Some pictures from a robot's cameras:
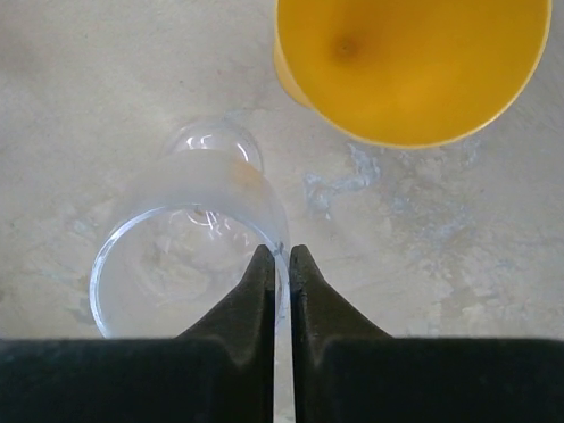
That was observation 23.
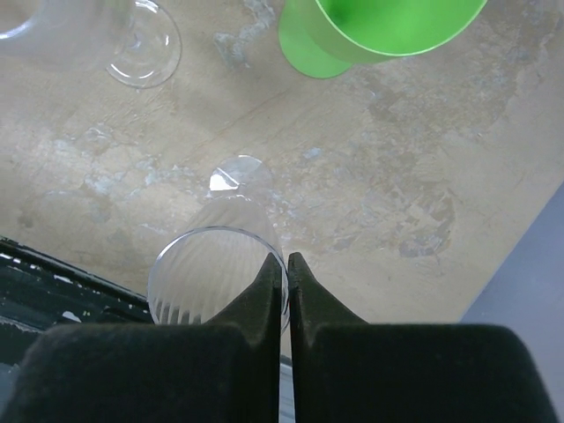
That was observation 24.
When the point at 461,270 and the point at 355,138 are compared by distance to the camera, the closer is the point at 355,138.
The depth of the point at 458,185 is 13.7 in.
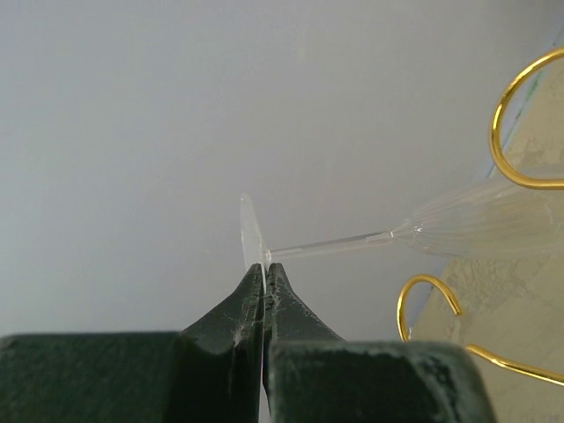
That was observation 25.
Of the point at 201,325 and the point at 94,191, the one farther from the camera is the point at 94,191.
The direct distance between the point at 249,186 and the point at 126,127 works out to 5.9 in.
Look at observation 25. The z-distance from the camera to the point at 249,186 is 16.5 in.
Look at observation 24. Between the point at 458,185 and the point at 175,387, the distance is 14.5 in.
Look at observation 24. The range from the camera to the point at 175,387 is 1.2 in.
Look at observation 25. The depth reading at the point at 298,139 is 15.9 in.
